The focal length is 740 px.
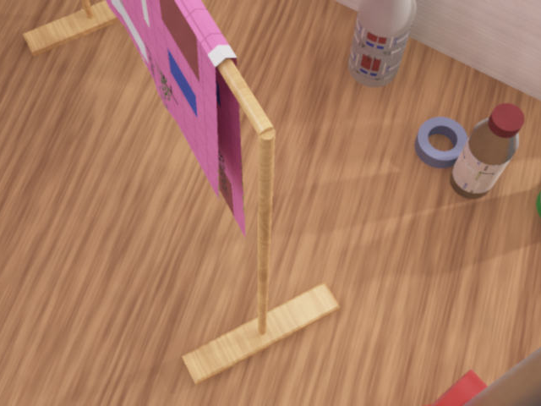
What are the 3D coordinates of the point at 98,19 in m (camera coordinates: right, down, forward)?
(-0.204, -0.218, 0.877)

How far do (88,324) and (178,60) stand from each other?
376 mm

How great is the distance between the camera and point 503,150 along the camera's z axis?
709mm

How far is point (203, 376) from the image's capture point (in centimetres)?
70.6

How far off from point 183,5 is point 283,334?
1.341 feet

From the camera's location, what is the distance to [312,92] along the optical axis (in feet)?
2.800

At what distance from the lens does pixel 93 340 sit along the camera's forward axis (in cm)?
73.1

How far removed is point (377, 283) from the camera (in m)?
0.760

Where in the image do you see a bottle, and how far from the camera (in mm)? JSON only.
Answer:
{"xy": [487, 151], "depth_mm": 714}

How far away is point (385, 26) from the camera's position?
0.757 meters

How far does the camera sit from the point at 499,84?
862 millimetres

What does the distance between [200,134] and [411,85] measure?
436mm

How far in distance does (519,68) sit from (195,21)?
1.789 ft

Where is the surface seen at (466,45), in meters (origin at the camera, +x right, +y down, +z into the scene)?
(0.222, -0.179, 0.846)

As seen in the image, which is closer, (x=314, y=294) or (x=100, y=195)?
(x=314, y=294)

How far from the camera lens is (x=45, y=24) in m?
0.873

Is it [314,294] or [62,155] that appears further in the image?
[62,155]
